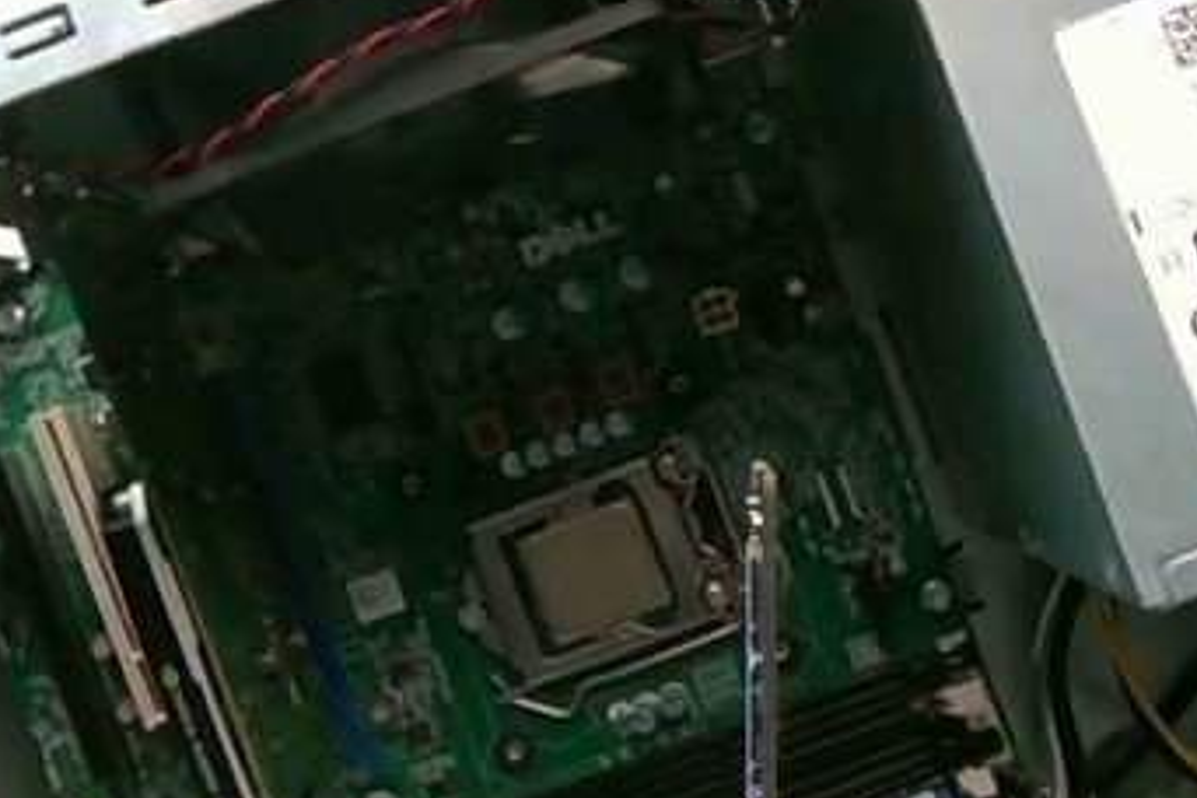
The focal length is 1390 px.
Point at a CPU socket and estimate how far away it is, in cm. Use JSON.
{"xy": [600, 572], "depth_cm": 36.1}
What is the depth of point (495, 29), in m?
0.22
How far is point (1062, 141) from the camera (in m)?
0.22
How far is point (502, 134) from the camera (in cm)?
27.1
